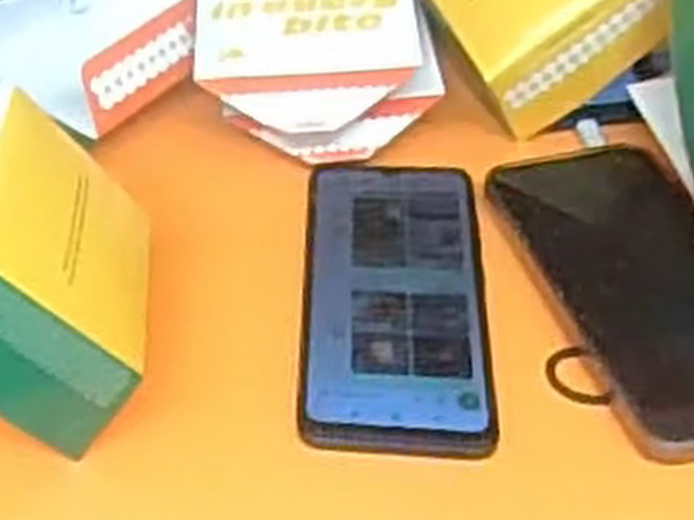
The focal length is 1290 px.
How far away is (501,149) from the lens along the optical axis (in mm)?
645

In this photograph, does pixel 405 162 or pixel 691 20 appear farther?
pixel 405 162

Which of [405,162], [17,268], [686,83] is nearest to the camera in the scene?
[17,268]

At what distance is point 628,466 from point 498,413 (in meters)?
0.049

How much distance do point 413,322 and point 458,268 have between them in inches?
1.52

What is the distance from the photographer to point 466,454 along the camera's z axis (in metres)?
0.514

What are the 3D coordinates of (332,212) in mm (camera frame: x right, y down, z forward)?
(-7, -22, 596)

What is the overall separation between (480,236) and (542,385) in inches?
3.44

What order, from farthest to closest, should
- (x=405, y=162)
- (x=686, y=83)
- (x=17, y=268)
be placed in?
(x=405, y=162), (x=686, y=83), (x=17, y=268)

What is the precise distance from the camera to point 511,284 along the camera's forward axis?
571mm

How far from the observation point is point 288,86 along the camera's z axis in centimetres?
60.5

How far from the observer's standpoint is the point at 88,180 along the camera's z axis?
0.501 metres

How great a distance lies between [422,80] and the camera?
24.53 inches

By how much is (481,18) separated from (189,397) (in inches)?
9.53

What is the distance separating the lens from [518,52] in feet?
2.033

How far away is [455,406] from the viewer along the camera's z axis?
1.693 feet

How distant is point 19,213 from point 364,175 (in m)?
0.204

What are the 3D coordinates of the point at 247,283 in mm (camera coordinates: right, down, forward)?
(-43, 10, 555)

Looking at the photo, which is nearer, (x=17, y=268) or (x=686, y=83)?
(x=17, y=268)

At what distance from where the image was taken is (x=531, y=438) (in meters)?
0.515

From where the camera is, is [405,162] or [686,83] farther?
[405,162]

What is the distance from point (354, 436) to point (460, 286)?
9.1 cm

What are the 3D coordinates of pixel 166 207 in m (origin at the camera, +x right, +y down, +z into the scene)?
(-0.082, -0.024, 0.585)
